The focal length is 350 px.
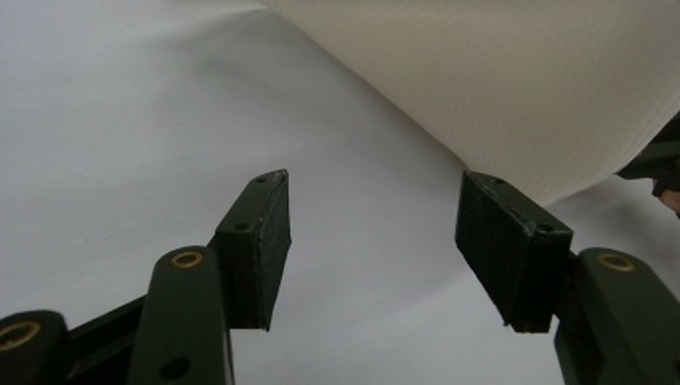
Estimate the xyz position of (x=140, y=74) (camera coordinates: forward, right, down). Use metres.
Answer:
(0.192, -0.111, -0.066)

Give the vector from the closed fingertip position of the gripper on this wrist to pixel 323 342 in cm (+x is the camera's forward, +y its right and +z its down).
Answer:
(6.5, -1.9, 7.4)

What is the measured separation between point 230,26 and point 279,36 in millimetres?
33

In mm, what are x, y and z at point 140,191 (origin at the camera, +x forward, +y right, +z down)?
(171, -99, -1)

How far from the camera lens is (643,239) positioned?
11.56 inches

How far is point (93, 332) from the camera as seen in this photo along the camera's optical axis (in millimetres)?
62

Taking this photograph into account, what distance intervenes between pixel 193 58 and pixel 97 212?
0.10 metres

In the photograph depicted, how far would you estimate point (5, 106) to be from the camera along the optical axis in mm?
163

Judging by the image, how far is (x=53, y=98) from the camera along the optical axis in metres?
0.17

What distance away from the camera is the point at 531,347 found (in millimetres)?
217

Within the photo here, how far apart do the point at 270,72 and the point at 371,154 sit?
0.09 m

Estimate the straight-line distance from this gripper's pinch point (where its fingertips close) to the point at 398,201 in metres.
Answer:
0.12

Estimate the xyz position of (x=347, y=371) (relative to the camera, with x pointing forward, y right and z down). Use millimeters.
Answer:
(175, 4, 90)

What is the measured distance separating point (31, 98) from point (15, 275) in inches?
3.35

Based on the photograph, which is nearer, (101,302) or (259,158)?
(101,302)

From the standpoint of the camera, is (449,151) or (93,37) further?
(449,151)

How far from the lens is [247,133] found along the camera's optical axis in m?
0.20

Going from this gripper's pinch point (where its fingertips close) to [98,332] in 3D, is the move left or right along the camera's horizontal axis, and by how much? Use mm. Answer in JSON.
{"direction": "left", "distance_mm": 54}

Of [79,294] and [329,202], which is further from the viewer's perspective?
[329,202]

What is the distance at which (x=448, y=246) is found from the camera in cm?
22.3

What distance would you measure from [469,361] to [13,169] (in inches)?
9.86

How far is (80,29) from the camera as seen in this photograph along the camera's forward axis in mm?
189

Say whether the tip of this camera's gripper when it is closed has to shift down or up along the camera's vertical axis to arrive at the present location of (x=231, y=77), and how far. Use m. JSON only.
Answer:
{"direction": "up", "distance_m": 0.073}

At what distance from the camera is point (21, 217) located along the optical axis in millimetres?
151

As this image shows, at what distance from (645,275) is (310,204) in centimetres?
15.6
